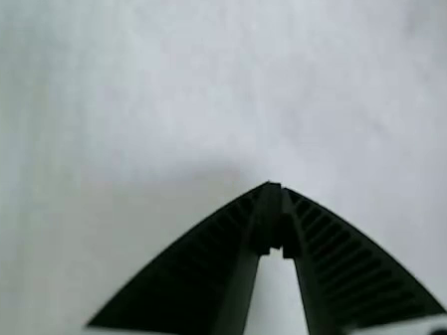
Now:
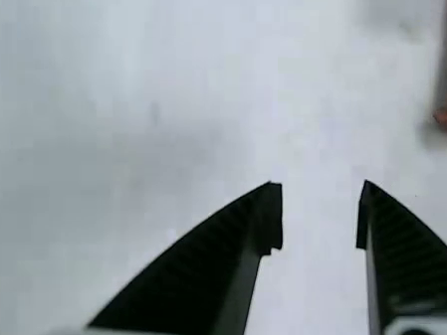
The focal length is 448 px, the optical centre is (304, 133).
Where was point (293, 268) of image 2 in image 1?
[258, 47]
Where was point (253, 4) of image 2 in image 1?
out of view
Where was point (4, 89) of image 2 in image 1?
out of view
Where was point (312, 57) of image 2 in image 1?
out of view
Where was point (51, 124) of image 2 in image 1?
out of view
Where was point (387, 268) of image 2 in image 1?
on the gripper
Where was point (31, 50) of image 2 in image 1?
out of view
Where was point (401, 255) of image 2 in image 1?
on the gripper
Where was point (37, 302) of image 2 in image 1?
out of view
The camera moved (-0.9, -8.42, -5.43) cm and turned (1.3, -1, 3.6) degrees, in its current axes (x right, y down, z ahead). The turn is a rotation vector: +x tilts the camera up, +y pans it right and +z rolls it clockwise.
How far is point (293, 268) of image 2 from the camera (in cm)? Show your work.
In image 1: (258, 47)
Lens distortion: small
Corrected for the turn = (258, 47) rotated by (-1.3, 1, -3.6) degrees = (261, 60)
Shift in y = 60 − 268 = -208 px
Pixels from centre = 60 − 133 = -73 px
Depth = (focal length × move down − pixels from centre × move ahead) ÷ shift = (448 × (-8.42) − (-73) × (-5.43)) ÷ (-208) = (-3772.16 − 396.39) ÷ (-208) = -4168.55 ÷ (-208) = 20.0 cm
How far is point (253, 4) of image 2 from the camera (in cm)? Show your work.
In image 1: out of view, so can't triangulate
Estimated depth ≈ 22.9 cm
